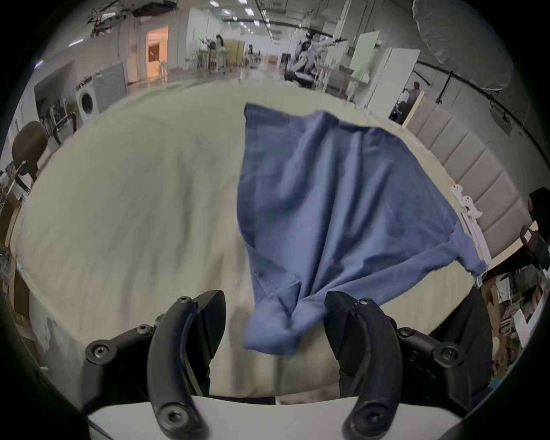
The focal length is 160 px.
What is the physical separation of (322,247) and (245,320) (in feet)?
0.337

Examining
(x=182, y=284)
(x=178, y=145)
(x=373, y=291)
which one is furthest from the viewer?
(x=178, y=145)

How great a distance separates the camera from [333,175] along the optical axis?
232mm

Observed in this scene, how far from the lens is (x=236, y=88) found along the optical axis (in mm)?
502

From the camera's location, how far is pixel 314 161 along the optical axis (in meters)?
0.250

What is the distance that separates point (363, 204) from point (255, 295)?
0.626 ft

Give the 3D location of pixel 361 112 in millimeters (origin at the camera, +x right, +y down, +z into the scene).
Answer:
(463, -577, 667)

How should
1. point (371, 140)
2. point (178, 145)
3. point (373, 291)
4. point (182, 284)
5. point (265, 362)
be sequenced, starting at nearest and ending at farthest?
point (265, 362) → point (182, 284) → point (373, 291) → point (178, 145) → point (371, 140)

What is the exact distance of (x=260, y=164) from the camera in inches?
8.71

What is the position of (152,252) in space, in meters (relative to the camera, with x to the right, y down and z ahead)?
(-0.121, 0.031, 0.130)

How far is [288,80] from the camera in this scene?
286.5 centimetres

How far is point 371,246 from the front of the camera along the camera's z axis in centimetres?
17.6

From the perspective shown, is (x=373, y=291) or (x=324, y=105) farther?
(x=324, y=105)

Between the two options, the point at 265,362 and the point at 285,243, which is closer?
the point at 265,362

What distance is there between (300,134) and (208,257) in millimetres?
290

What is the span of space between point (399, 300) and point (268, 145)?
0.299m

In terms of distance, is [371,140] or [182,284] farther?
[371,140]

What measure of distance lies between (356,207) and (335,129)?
25.1cm

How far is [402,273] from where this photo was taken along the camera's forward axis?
16.3cm

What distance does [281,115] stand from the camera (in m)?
0.347

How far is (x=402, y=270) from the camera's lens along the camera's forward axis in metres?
0.165

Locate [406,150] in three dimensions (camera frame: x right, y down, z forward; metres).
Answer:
(0.462, -0.248, 0.419)

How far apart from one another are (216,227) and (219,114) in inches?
12.07
